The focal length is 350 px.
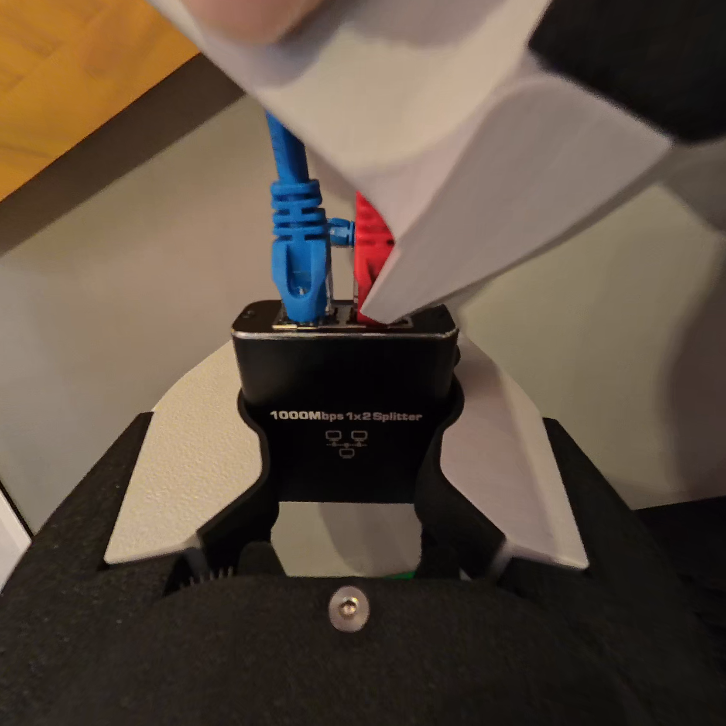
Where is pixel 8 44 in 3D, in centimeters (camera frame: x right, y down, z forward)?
(-12.8, -11.5, 12.3)

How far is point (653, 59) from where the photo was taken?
0.02m

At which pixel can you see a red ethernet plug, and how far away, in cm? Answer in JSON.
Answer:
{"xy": [368, 256], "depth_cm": 7.1}

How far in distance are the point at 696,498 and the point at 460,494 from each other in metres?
0.20

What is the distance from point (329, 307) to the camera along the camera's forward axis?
8.3 centimetres

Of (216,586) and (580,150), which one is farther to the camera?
(216,586)

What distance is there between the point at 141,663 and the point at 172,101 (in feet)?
0.77

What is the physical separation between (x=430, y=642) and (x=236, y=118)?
222mm

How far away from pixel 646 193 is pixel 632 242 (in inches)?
0.80

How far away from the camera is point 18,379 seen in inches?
9.84

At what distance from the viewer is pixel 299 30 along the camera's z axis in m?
0.03

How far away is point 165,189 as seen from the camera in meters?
0.20

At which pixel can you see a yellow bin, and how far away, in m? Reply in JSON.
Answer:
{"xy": [16, 93], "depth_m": 0.144}

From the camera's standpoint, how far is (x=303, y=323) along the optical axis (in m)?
0.08

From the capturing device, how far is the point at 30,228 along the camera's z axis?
0.22 metres

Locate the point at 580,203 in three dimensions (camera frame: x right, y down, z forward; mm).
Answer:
(19, -14, 31)

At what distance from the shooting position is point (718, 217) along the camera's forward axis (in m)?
0.15

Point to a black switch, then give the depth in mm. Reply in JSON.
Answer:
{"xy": [345, 378], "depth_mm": 83}

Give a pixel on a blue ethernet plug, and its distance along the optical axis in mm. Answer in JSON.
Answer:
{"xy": [298, 256], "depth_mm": 74}

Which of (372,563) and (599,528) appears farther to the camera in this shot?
(372,563)

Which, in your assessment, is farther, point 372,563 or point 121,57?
point 372,563
